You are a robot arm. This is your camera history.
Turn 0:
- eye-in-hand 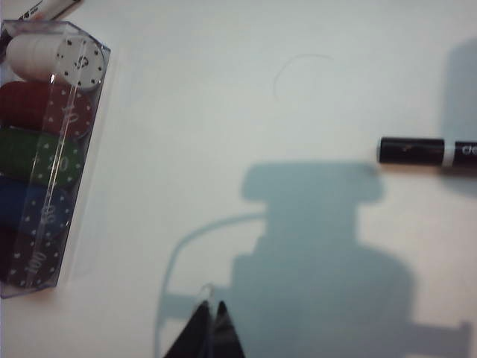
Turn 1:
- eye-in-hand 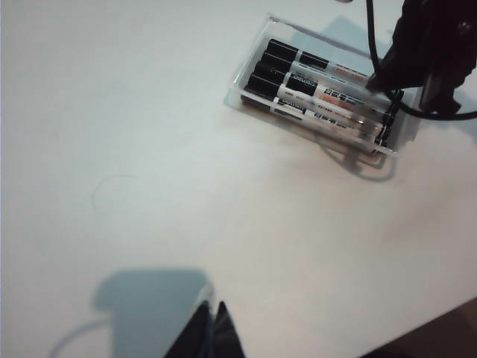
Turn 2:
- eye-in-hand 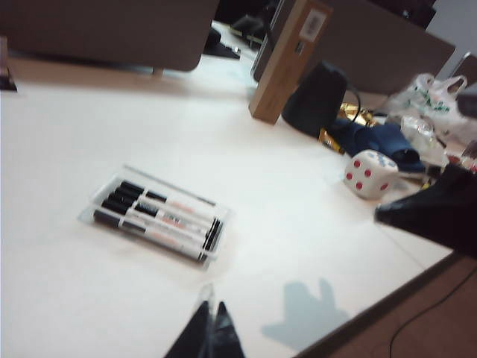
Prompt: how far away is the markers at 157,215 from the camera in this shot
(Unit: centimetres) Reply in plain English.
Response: Somewhere near 43 centimeters.

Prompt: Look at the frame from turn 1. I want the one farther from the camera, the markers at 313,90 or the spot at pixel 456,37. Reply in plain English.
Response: The markers at 313,90 sits farther back.

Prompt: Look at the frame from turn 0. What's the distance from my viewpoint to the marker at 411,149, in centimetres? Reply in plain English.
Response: The marker at 411,149 sits about 18 centimeters away.

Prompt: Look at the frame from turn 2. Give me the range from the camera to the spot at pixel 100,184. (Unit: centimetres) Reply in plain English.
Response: Its depth is about 46 centimeters.

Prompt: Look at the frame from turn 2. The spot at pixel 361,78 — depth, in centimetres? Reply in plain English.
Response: Roughly 131 centimeters.

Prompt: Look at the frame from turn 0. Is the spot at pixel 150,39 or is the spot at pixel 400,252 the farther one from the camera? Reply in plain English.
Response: The spot at pixel 150,39 is farther.

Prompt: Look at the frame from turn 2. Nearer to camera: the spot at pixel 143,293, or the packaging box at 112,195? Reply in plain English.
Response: It looks like the spot at pixel 143,293 is nearer.

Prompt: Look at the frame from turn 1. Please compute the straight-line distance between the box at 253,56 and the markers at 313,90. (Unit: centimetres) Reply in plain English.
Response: About 7 centimeters apart.

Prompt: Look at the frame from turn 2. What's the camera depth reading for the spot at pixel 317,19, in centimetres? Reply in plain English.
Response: 74 centimeters from the camera.

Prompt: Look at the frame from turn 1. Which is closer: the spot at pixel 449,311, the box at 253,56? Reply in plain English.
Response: The spot at pixel 449,311 is the nearer one.

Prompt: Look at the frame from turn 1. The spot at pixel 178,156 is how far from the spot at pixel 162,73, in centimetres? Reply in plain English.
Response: 9 centimeters or so.

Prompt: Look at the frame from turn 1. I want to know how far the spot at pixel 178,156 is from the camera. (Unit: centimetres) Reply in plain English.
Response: Approximately 31 centimeters.

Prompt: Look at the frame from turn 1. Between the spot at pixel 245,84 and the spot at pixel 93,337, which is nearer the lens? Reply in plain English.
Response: The spot at pixel 93,337 is nearer.

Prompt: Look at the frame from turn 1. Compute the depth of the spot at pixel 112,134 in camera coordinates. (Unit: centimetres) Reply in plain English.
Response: Maybe 32 centimeters.

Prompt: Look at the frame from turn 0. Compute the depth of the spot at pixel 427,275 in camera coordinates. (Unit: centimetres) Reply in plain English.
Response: It's roughly 18 centimeters from the lens.

